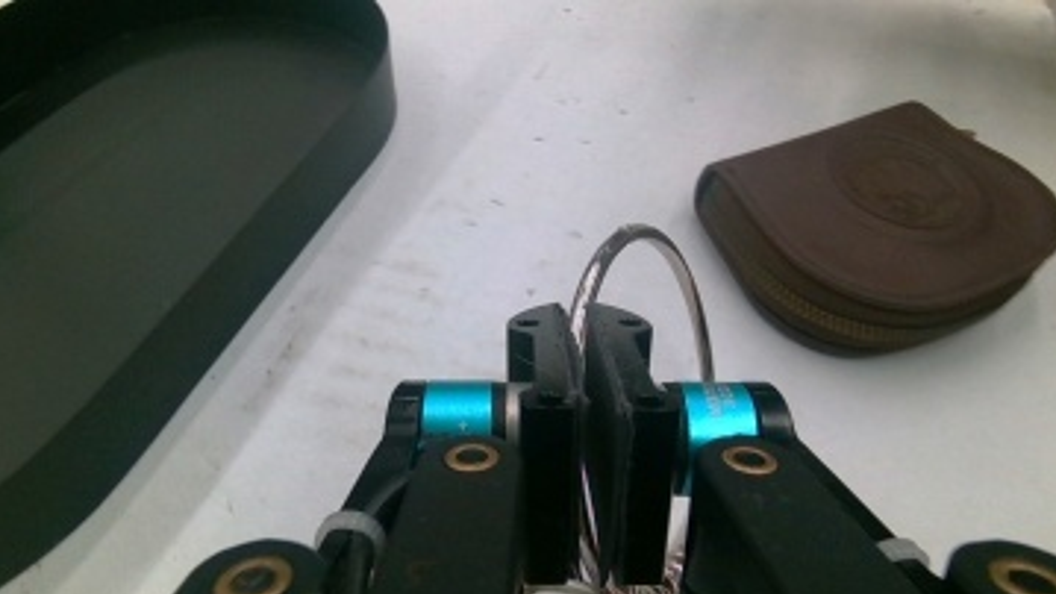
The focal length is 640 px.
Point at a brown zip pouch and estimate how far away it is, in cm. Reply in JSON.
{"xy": [883, 227], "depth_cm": 19.9}
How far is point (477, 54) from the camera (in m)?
0.296
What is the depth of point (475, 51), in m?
0.298
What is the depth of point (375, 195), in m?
0.239
